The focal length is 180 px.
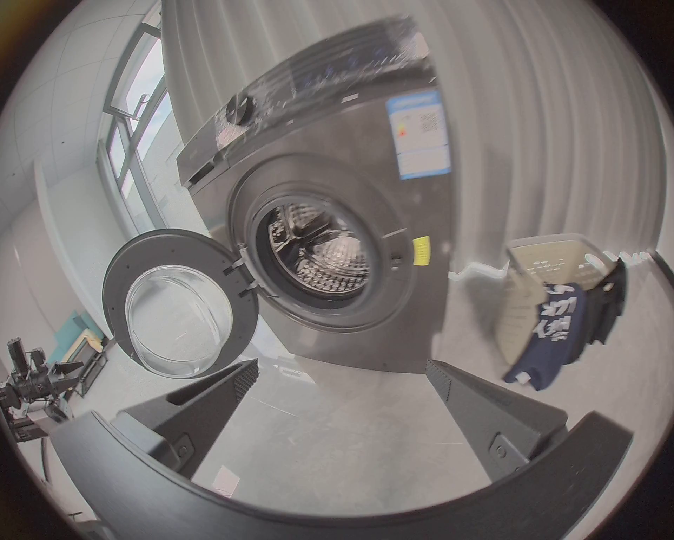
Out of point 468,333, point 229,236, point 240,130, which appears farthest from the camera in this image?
point 468,333

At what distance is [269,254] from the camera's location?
498 millimetres

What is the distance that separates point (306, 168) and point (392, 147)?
5.53 inches

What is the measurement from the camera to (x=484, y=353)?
1.670 feet

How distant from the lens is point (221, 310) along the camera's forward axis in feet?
1.446

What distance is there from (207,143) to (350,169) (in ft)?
1.035

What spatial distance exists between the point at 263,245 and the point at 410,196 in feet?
1.208

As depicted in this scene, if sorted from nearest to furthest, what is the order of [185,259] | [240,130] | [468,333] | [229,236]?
1. [240,130]
2. [185,259]
3. [229,236]
4. [468,333]

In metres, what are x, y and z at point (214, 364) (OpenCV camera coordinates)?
(-0.386, 0.298, 0.469)

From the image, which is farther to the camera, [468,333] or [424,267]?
[468,333]

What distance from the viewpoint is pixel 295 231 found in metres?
0.742

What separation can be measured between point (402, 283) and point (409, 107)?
29.7 centimetres

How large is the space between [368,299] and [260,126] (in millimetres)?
400

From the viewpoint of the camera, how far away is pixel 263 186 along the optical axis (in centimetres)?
32.6

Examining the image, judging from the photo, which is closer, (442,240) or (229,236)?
(442,240)

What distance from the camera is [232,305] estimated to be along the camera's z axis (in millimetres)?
465

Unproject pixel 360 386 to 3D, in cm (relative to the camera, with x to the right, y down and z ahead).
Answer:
(8.2, 41.3, 57.6)

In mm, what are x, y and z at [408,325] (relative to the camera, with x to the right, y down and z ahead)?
(169, 132, 409)

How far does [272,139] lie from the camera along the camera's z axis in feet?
0.838

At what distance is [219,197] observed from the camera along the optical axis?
370 millimetres

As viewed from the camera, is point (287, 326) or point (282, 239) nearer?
point (287, 326)

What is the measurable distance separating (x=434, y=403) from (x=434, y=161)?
2.079 feet

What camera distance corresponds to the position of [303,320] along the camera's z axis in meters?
0.546
